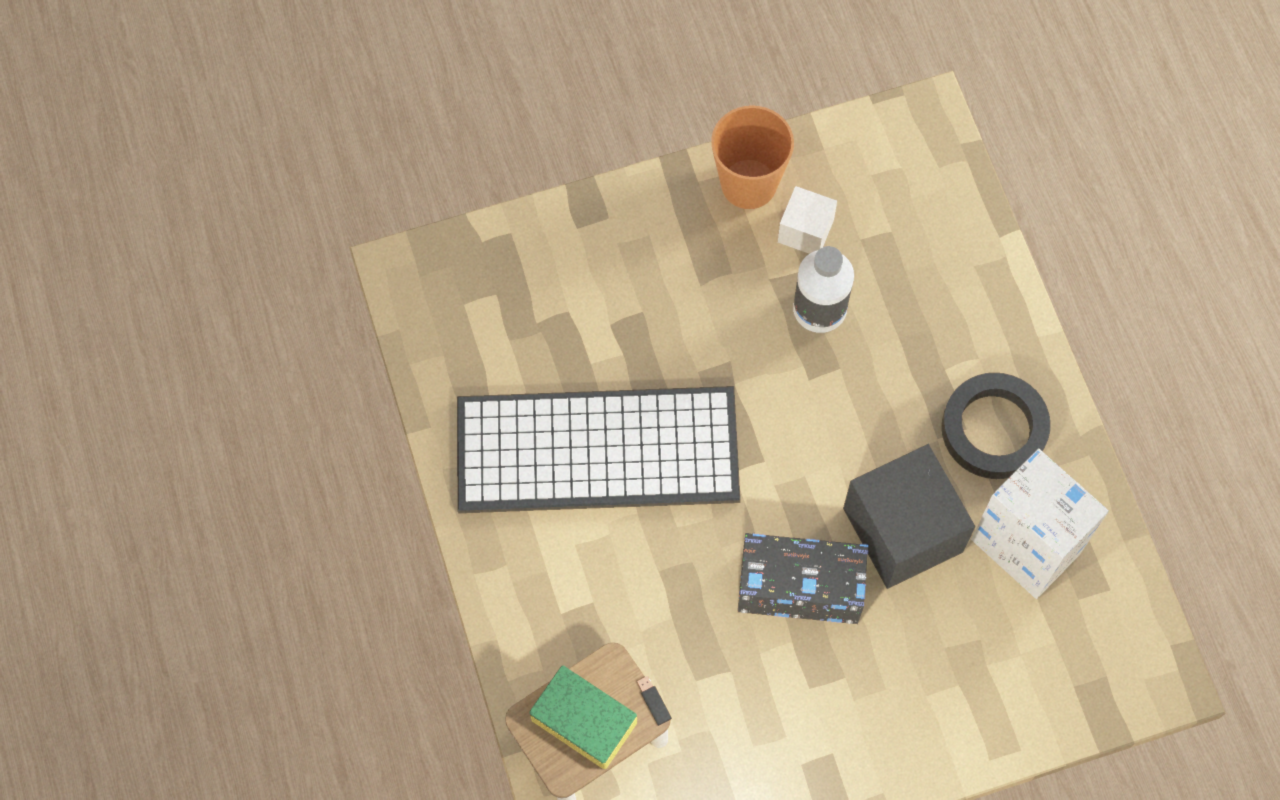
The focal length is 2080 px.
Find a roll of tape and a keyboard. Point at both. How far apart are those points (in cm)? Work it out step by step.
Roll of tape: pixel (1009, 392), depth ≈ 223.7 cm
Keyboard: pixel (597, 449), depth ≈ 222.3 cm
Difference in the image plane ≈ 44.8 cm
Depth difference = 223.7 − 222.3 = 1.4 cm
Straight-line distance = √(difference in the image plane² + depth difference²) = √(44.8² + 1.4²) = 44.8 cm
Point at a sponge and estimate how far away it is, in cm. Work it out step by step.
Location: (583, 717)
Edges: (544, 690), (622, 743)
Size in pixels = √((622 − 544)² + (743 − 690)²) = 94 px
Actual size ≈ 9.2 cm
Distance from the camera = focal length × actual size / size in pixels = 2080 × 9.2 / 94 = 203.6 cm
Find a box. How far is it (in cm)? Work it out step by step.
Location: (908, 516)
Edges: (881, 466), (935, 565)
Size in pixels = √((935 − 881)² + (565 − 466)²) = 113 px
Actual size ≈ 12.0 cm
Distance from the camera = focal length × actual size / size in pixels = 2080 × 12.0 / 113 = 220.9 cm
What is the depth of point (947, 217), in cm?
233.4
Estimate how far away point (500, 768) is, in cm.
295.8
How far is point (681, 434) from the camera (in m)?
2.23
